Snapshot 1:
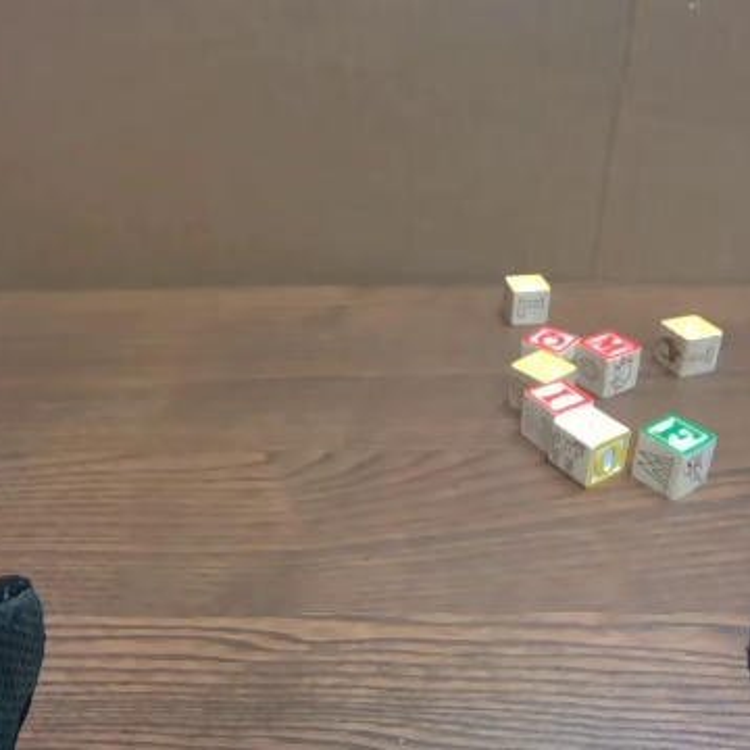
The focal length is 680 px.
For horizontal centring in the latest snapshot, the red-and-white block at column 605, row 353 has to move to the left.
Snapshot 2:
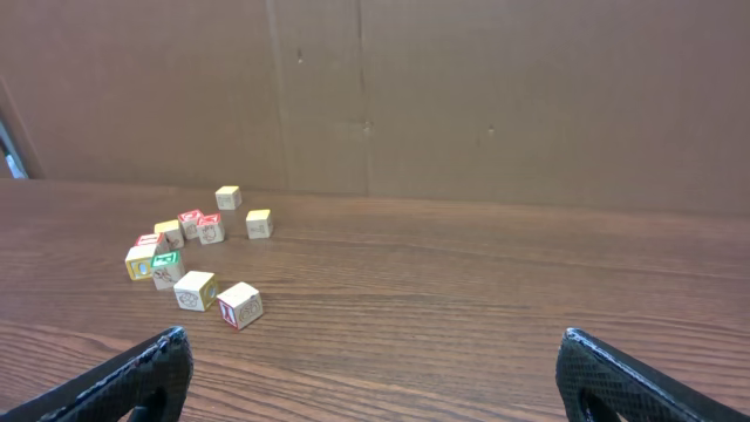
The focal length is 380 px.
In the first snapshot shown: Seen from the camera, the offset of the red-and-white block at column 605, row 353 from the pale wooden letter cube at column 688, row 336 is 0.06 m to the left, 0.01 m down and 0.02 m back.
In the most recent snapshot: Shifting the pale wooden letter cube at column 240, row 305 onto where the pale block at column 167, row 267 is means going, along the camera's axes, 0.11 m to the left, 0.03 m up and 0.07 m forward.
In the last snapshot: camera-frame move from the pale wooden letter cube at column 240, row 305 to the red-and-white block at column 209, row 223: 0.10 m to the left, 0.07 m up and 0.16 m forward
